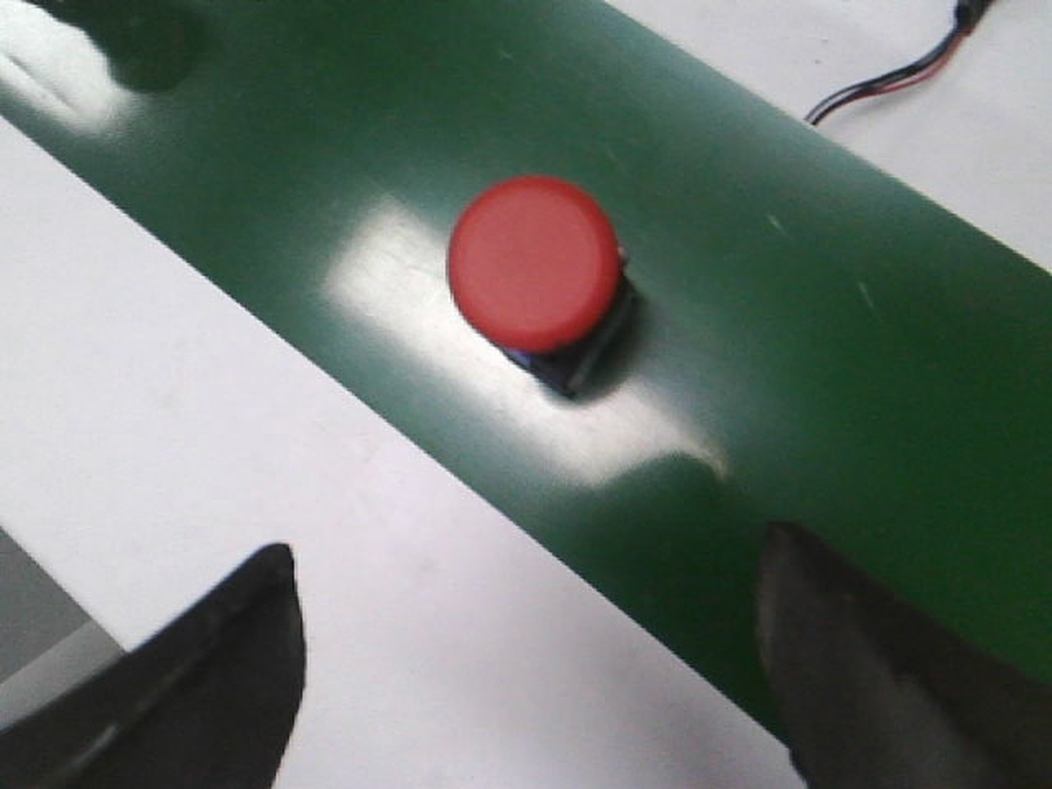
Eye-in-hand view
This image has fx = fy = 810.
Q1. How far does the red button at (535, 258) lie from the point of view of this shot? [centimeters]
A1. 15.5 cm

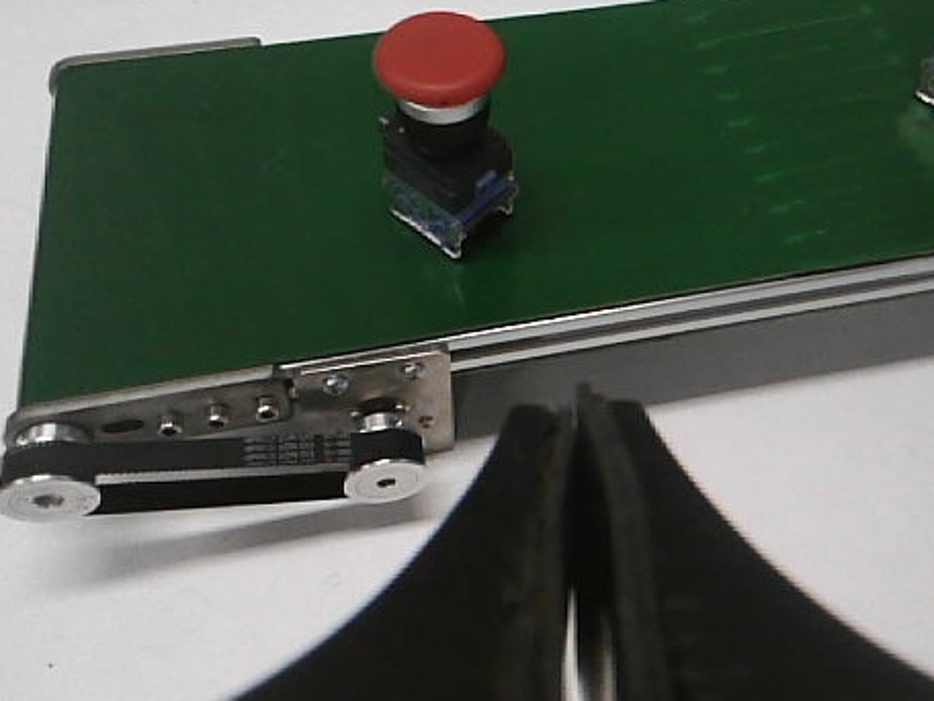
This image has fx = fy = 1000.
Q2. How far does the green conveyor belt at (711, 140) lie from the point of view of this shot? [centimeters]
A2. 37.8 cm

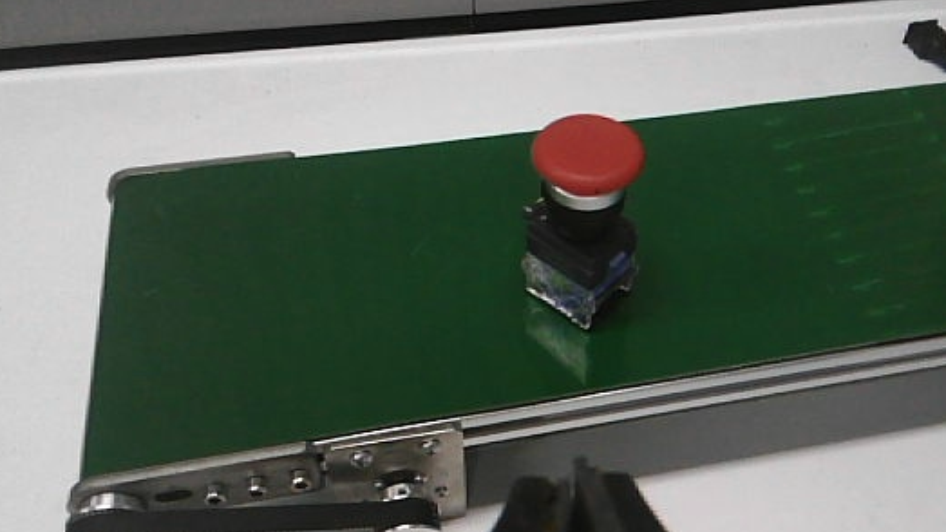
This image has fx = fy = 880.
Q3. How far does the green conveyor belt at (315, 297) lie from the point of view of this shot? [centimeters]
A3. 35.2 cm

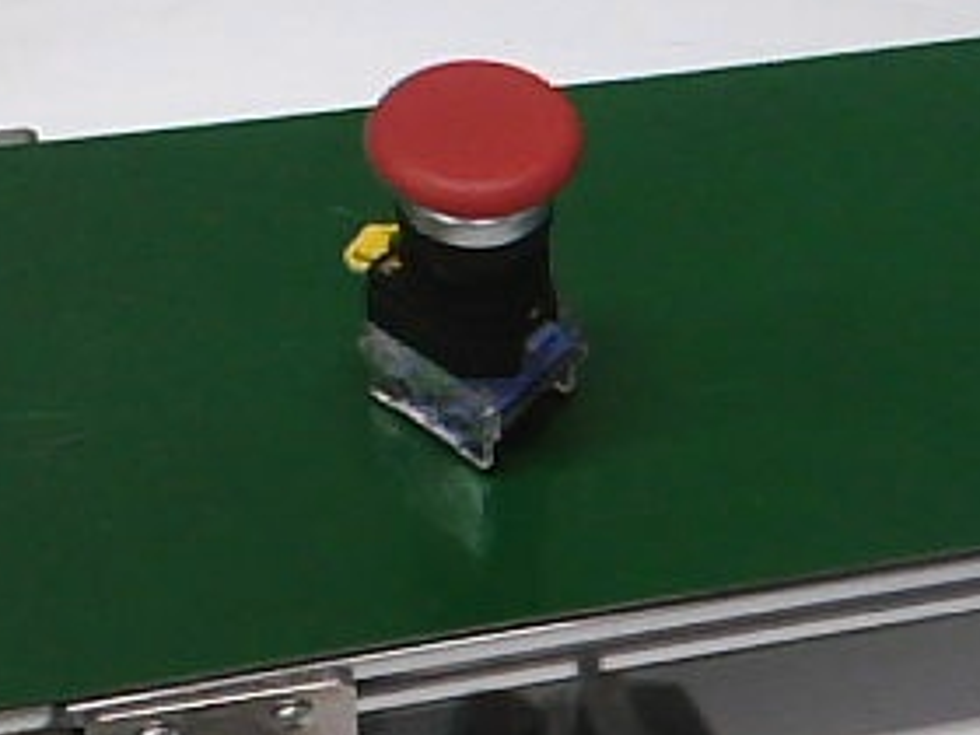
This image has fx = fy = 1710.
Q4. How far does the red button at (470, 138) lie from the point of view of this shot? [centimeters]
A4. 29.4 cm

